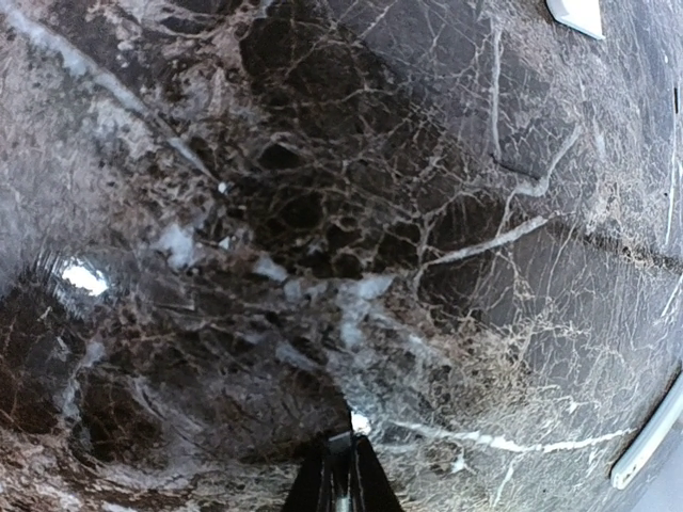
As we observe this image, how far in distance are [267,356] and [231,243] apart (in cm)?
2.7

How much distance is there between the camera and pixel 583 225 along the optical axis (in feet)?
0.348

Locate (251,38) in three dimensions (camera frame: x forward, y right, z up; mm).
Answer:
(61, -16, 42)

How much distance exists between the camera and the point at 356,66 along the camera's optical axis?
0.227 feet

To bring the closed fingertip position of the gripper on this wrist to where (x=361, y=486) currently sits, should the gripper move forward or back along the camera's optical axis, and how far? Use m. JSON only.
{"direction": "back", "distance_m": 0.026}

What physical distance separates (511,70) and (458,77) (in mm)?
20

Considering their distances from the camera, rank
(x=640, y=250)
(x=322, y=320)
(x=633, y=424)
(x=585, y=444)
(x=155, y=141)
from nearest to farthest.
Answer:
1. (x=155, y=141)
2. (x=322, y=320)
3. (x=640, y=250)
4. (x=585, y=444)
5. (x=633, y=424)

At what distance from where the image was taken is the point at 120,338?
6.8cm

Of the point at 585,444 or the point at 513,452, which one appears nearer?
the point at 513,452

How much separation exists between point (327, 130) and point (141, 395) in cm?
7.2

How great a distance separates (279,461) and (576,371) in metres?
0.129

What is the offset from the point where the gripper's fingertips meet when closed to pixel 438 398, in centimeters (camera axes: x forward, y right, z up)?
(1.0, 3.0, 1.1)

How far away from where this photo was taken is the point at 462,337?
98 millimetres

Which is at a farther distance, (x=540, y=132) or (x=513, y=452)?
(x=513, y=452)

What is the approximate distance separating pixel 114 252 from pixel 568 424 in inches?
7.85

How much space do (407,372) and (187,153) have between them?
3.02 inches

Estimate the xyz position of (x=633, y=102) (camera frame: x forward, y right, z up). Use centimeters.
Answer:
(10.3, 12.1, 6.2)

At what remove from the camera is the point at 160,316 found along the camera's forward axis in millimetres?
70

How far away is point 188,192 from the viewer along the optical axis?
2.59 inches

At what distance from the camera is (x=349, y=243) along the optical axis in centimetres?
7.9

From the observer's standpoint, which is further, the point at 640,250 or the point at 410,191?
the point at 640,250

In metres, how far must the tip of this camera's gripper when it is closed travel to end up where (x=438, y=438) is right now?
0.037

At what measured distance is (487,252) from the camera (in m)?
0.093

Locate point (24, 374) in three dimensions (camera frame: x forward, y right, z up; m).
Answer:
(0.062, -0.073, -0.028)

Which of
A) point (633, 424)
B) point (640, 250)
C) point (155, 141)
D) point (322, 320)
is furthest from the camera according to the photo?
point (633, 424)

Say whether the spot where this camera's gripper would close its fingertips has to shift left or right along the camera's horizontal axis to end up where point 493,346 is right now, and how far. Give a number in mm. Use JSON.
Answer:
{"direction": "right", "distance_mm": 48}

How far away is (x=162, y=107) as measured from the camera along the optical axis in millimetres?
60
